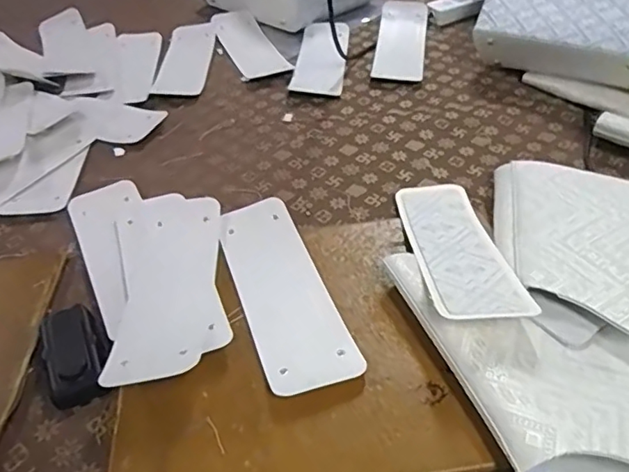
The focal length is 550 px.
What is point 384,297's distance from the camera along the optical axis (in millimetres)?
556

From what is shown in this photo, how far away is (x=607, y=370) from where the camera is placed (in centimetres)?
45.6

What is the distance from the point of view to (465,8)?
1.075 metres

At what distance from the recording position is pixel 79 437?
1.538 feet

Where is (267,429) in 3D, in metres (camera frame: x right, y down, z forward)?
(-0.039, 0.159, 0.452)

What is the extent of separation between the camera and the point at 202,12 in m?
1.149

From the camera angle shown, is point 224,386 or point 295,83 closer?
point 224,386

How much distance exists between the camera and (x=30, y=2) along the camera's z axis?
4.157 ft

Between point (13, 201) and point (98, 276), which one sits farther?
point (13, 201)

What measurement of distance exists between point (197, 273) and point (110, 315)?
9.4cm

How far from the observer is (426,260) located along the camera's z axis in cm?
54.7

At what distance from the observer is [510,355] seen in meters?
0.457

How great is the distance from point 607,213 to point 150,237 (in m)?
0.504

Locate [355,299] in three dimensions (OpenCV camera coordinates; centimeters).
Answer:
(4.2, 6.5, 55.9)

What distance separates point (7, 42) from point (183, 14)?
33.9 cm

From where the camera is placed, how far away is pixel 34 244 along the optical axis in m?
0.648

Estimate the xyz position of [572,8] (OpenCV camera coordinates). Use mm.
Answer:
(390, -344, 828)

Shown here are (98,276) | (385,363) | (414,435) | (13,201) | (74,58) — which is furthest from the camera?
(74,58)

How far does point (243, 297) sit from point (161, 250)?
119 mm

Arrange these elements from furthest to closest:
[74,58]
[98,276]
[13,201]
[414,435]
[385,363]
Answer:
[74,58], [13,201], [98,276], [385,363], [414,435]

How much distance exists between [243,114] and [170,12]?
1.417ft

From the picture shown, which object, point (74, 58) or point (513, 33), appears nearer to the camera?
point (513, 33)

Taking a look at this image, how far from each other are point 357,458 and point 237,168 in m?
0.439
